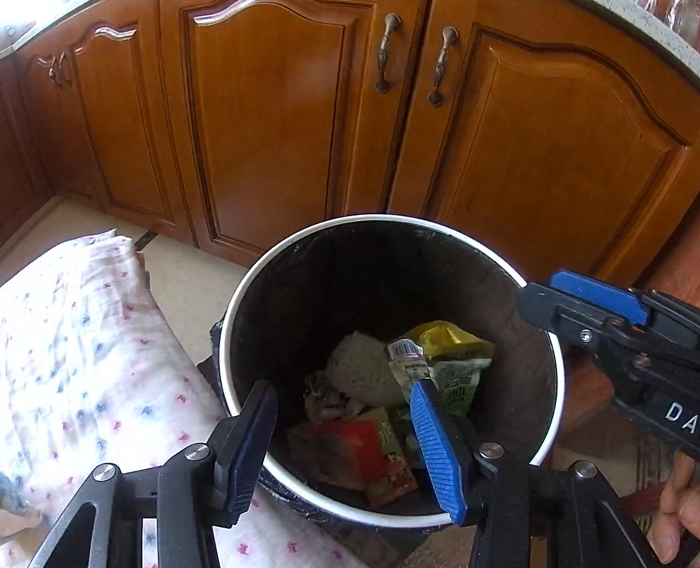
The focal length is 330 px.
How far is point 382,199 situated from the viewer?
47.9cm

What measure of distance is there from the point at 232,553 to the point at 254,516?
0.082 ft

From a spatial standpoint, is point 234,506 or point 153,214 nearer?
point 234,506

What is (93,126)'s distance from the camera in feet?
1.96

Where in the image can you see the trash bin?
(551, 365)

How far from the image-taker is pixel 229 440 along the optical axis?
73 mm

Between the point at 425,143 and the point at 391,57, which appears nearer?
the point at 391,57

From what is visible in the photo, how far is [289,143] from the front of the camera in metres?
0.45

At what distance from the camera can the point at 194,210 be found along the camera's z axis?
0.65 meters

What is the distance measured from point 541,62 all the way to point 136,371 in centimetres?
46.6

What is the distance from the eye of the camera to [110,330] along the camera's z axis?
19.7 centimetres

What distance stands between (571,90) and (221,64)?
455 millimetres

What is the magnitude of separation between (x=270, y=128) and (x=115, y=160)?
0.52 m

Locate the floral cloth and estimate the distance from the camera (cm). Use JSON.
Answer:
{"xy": [68, 343], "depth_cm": 17.9}

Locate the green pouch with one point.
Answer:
(452,371)

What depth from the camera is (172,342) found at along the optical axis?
0.22 meters

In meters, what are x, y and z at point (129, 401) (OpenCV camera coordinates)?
(-0.136, 0.071, 0.167)

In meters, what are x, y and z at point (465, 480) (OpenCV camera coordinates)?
(0.027, 0.044, 0.063)

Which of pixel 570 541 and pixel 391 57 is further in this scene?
pixel 391 57

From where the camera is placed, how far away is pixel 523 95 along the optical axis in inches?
11.86
